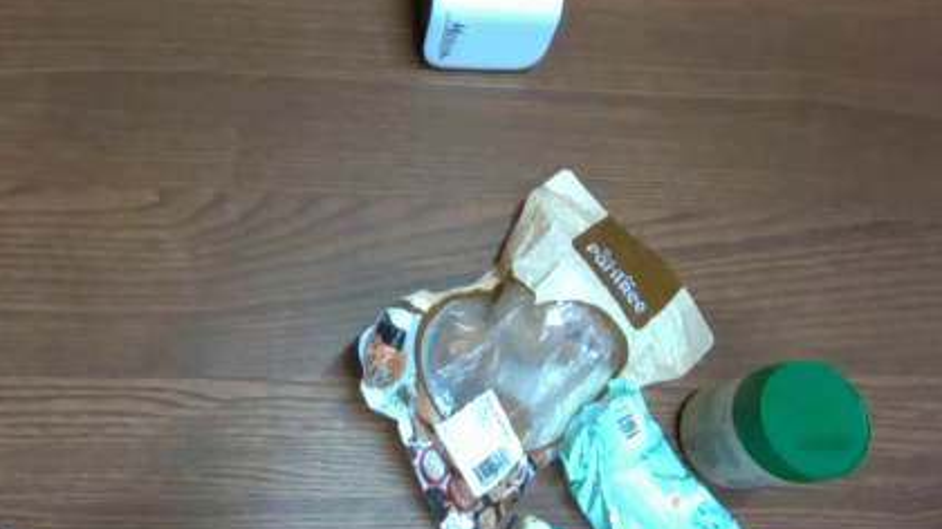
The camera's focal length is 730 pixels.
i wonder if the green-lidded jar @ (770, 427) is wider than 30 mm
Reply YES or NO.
YES
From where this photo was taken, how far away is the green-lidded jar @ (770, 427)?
0.386 m
